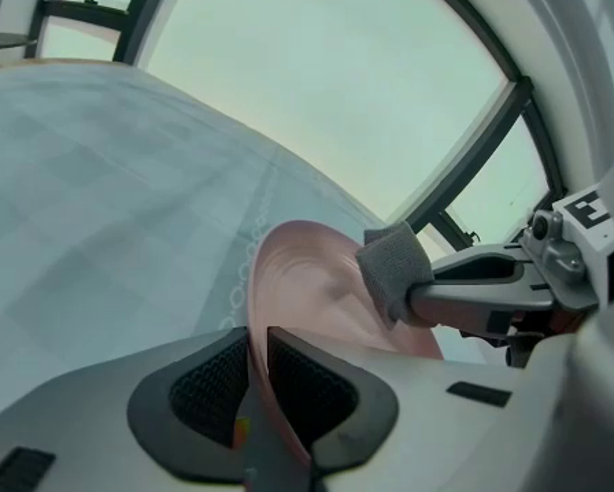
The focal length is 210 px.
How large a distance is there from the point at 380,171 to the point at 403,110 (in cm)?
30.4

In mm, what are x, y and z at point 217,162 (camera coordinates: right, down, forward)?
(-127, -122, 266)

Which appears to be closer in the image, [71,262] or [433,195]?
[71,262]

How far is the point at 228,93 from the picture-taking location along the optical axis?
2.354 feet

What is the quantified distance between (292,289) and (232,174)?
0.631 feet

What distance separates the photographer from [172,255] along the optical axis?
0.127 metres

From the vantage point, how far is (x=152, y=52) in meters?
0.542

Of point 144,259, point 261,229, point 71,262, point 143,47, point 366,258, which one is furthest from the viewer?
point 143,47

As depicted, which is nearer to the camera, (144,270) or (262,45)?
(144,270)

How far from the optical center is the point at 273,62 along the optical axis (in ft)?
2.166

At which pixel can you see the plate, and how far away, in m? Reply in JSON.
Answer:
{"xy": [315, 289], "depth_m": 0.192}

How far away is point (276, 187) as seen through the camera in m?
0.338

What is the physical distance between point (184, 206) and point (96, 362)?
5.66 inches

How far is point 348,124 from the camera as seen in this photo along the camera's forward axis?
840 mm

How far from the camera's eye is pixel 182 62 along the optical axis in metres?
0.598

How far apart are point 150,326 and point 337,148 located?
98.0cm

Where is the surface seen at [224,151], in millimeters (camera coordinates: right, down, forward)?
(-135, -160, 306)

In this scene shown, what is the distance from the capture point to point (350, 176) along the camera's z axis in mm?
988
